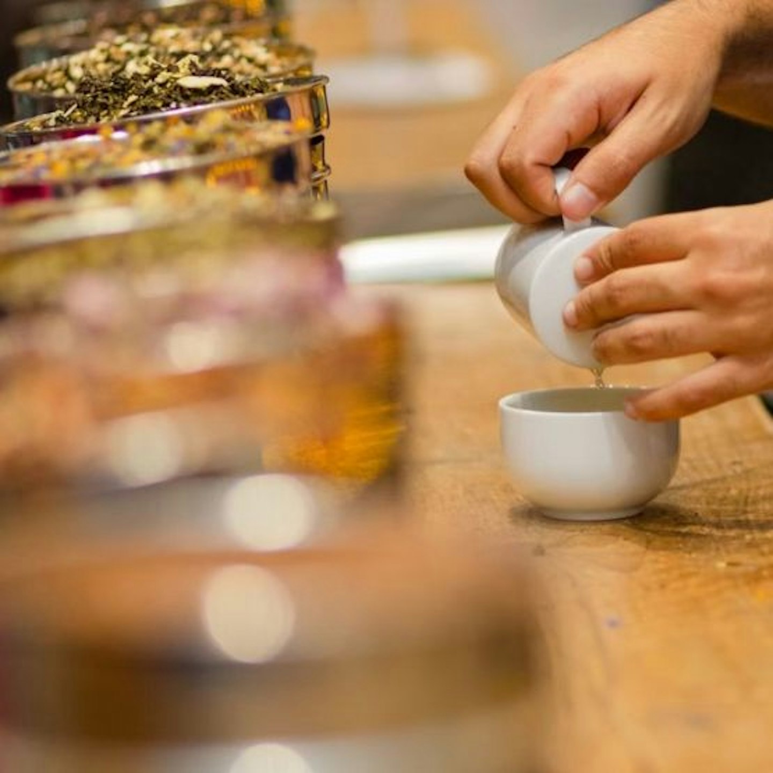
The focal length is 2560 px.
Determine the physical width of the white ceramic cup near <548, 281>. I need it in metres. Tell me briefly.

0.07m, roughly.

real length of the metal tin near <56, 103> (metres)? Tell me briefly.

0.17m or so.

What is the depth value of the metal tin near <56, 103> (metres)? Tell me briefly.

1.36m.

